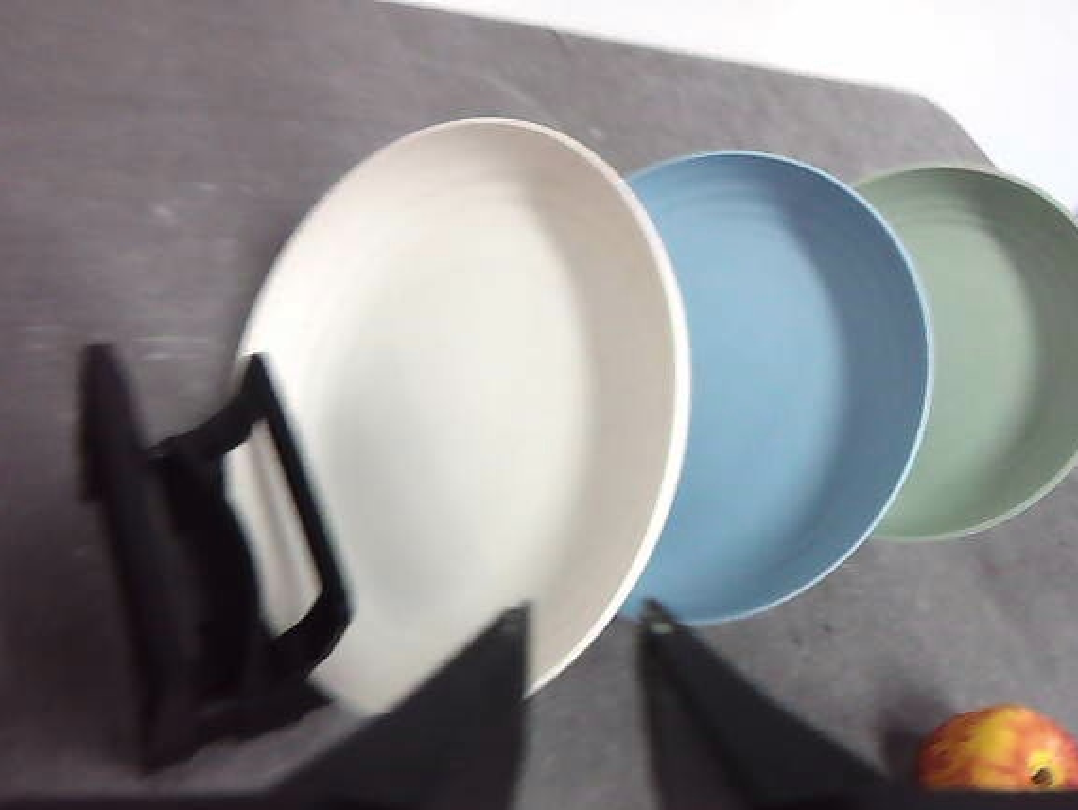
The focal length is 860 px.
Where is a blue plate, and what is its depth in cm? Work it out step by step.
Position in the image: (804, 301)
Opposite edges: (777, 601), (781, 160)
Apparent size = sqrt((781 - 777)^2 + (601 - 160)^2) = 441 px
Real size: about 18.2 cm
Distance from the camera = focal length * real size / apparent size = 860 * 18.2 / 441 = 35.5 cm
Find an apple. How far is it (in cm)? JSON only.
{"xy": [1001, 748], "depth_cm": 38.3}
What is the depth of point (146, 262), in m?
0.412
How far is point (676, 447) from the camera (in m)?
0.242
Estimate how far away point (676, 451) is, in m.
0.242
